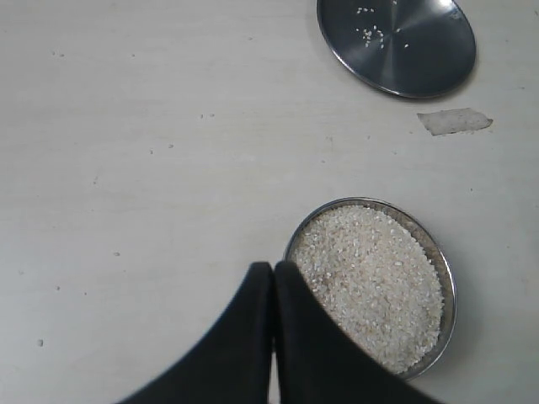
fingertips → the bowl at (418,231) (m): 0.265
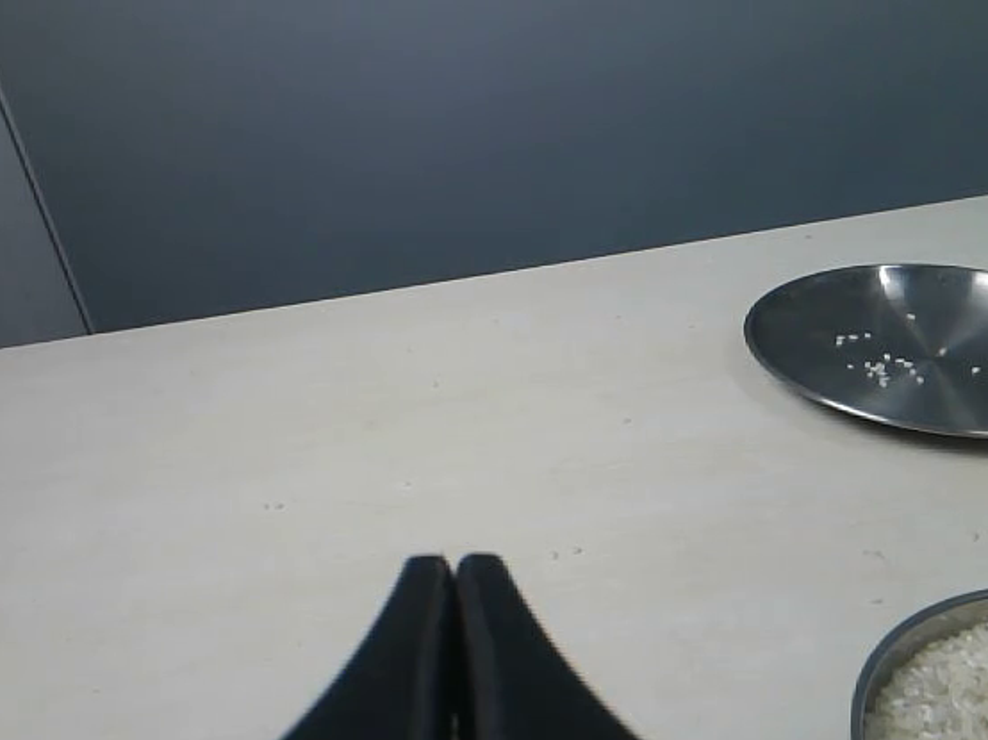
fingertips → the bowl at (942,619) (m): 0.213
